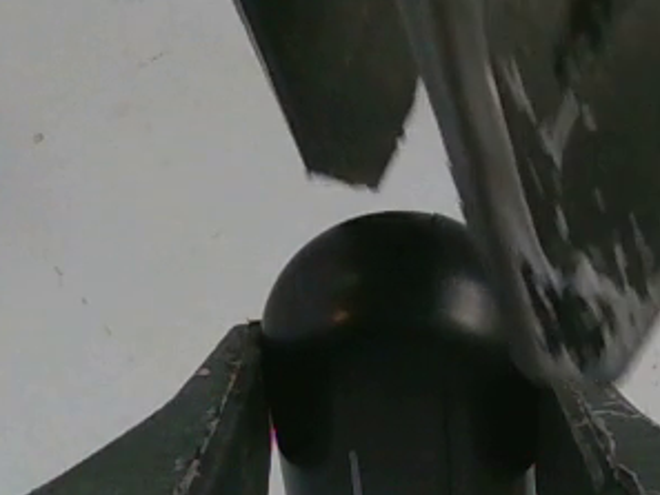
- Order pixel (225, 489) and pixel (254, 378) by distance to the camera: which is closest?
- Pixel (225, 489).
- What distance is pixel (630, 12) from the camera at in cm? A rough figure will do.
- 8 centimeters.
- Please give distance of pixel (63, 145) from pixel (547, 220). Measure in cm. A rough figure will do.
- 35 centimeters.
